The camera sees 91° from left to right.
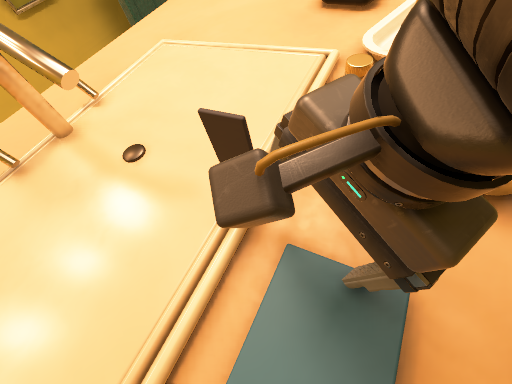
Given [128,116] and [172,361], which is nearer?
[172,361]

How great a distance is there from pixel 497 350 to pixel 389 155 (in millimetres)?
228

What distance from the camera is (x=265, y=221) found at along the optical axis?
9.5 centimetres

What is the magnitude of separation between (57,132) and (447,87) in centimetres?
54.5

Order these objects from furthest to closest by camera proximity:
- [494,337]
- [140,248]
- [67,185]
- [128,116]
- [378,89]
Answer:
[128,116] → [67,185] → [140,248] → [494,337] → [378,89]

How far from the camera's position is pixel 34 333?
0.257 m

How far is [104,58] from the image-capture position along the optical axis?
0.659 m

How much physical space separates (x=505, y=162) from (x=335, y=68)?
1.470ft

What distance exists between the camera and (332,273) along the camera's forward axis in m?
0.246

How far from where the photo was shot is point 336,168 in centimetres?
9.4

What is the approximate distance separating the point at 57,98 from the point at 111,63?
152 mm

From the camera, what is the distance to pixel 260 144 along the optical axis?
0.355 meters

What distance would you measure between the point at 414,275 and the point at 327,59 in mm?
415

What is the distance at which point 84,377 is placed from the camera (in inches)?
8.89

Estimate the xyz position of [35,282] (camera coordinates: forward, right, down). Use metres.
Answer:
(0.290, -0.253, 0.104)

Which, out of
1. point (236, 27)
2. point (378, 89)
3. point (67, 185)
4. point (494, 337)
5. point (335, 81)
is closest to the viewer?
point (378, 89)

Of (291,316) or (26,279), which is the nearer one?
(291,316)

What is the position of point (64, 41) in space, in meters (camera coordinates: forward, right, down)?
(1.635, -1.237, -0.972)

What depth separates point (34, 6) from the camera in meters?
1.463

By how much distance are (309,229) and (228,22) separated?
2.023ft

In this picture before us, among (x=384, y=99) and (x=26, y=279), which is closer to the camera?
(x=384, y=99)

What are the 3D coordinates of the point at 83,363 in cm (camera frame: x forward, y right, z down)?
(23.3, -15.8, 15.8)

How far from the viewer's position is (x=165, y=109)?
445mm
